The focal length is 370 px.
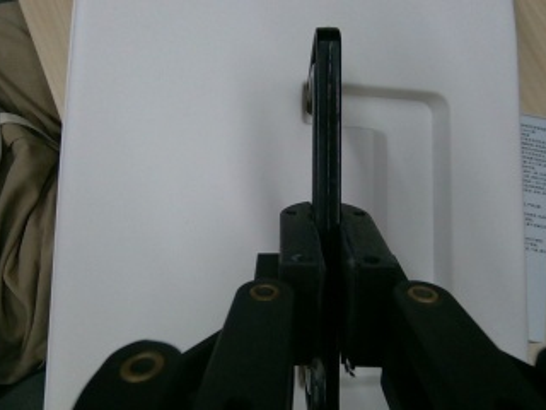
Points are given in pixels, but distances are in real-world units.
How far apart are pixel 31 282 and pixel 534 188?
0.423 meters

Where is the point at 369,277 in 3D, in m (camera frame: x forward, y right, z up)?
(0.074, 0.019, -0.014)

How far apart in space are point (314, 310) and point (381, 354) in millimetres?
17

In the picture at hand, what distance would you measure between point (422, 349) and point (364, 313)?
1.9 centimetres

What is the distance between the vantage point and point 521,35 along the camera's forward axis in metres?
0.326

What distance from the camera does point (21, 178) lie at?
372mm

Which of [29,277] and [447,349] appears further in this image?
[29,277]

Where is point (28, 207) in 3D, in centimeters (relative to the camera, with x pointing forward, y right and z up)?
(37.5, -24.3, -0.3)

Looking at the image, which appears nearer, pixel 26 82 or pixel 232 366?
pixel 232 366

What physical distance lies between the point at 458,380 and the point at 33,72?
47.3 centimetres

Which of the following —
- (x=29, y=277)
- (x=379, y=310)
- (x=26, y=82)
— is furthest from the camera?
(x=26, y=82)

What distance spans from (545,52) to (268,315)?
0.388m

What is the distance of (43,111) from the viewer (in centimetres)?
40.3

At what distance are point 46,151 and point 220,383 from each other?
1.396 feet

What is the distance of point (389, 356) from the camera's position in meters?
0.072

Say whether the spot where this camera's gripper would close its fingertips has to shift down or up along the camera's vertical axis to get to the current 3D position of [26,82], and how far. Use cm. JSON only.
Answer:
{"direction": "up", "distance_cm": 13.5}

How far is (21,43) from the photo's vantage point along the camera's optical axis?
1.292ft

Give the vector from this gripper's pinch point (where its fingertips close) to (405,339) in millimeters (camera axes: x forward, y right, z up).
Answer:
(-49, 10, -17)

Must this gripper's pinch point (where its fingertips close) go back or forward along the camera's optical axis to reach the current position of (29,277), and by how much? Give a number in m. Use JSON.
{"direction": "forward", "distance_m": 0.249}

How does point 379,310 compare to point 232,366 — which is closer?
point 232,366

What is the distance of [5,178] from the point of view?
0.376 meters

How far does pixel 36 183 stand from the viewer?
380 mm

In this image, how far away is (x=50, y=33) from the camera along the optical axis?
320 millimetres

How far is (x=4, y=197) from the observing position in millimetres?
362

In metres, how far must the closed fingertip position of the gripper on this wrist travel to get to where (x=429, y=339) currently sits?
0.058

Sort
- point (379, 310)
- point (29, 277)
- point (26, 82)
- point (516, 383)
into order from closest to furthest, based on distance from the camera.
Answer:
point (516, 383) → point (379, 310) → point (29, 277) → point (26, 82)

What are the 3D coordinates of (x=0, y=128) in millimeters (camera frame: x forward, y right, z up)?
(380, -274, 77)
